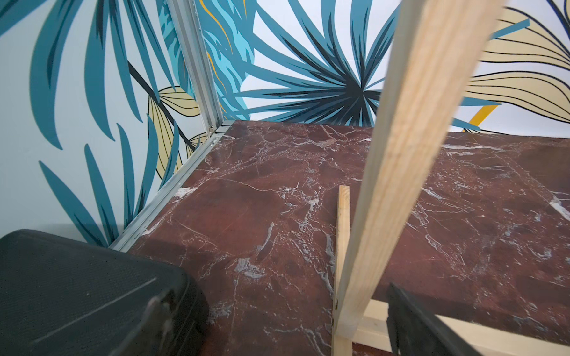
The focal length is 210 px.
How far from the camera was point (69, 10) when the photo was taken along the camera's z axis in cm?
22.8

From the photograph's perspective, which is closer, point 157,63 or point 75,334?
point 75,334

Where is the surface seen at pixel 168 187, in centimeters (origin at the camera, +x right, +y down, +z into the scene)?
(-18.4, 1.4, 33.6)

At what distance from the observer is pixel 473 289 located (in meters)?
0.19

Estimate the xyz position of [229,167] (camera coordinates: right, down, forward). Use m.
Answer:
(-0.088, -0.016, 0.338)

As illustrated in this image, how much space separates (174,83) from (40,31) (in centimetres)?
18.8

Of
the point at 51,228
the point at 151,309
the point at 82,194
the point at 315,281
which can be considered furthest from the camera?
the point at 82,194

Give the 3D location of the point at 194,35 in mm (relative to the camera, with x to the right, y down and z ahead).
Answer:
(-166, -244, 387)

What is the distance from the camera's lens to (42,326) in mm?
128

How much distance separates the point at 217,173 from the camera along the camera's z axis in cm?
32.9

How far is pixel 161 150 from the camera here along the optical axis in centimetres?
37.7

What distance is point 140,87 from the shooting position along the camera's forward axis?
323 millimetres

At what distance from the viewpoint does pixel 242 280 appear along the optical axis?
0.21 meters

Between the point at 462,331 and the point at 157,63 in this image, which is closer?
the point at 462,331

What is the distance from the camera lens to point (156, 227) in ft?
0.85

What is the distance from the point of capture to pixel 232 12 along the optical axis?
1.205ft

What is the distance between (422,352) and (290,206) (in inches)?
7.85

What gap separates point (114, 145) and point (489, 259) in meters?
0.46

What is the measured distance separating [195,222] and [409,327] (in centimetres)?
24.0

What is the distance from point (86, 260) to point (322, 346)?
188 mm

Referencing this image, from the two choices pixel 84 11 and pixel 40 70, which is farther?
pixel 84 11

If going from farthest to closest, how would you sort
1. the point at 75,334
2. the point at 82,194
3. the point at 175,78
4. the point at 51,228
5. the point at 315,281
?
the point at 175,78 > the point at 82,194 > the point at 51,228 > the point at 315,281 > the point at 75,334

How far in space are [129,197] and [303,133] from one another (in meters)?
0.30
